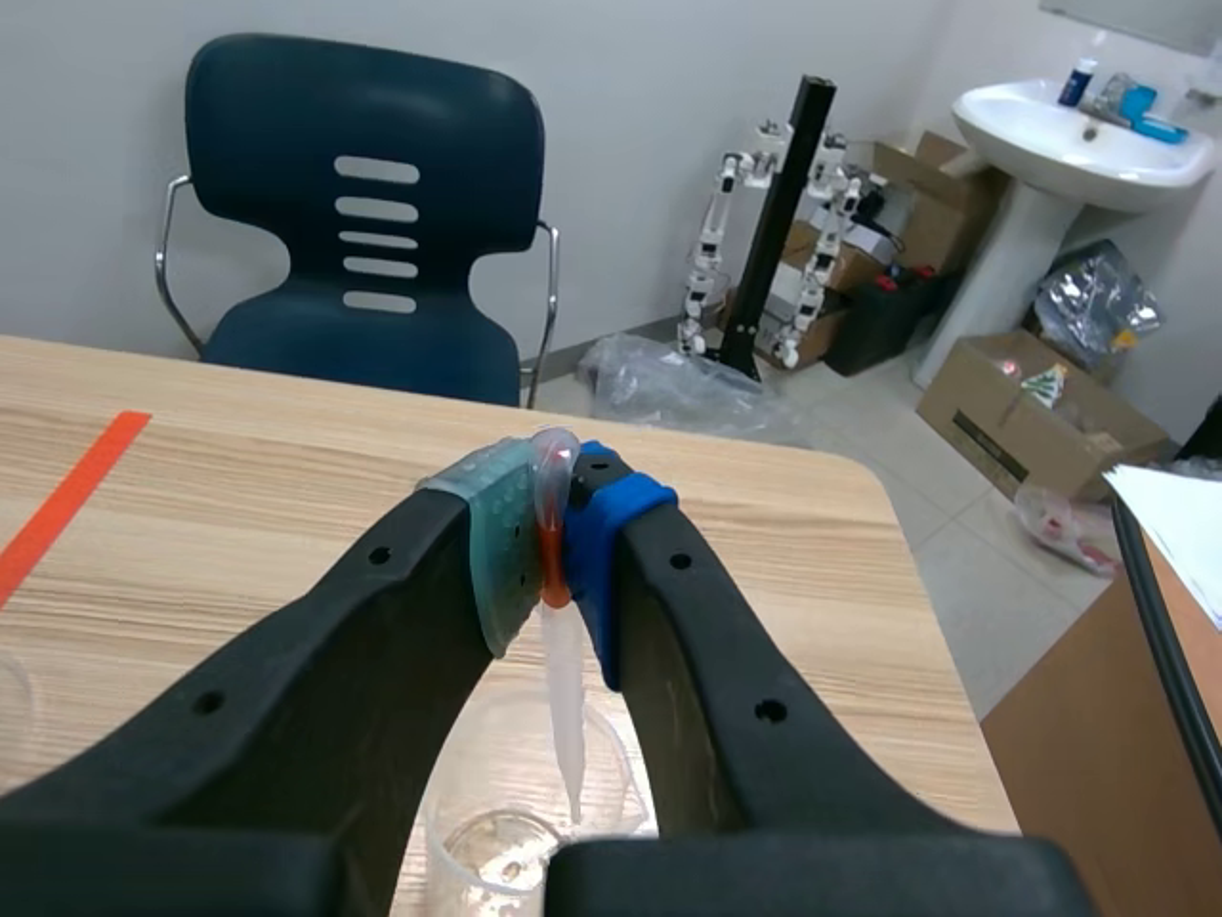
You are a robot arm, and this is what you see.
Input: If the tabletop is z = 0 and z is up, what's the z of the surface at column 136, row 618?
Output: 0 mm
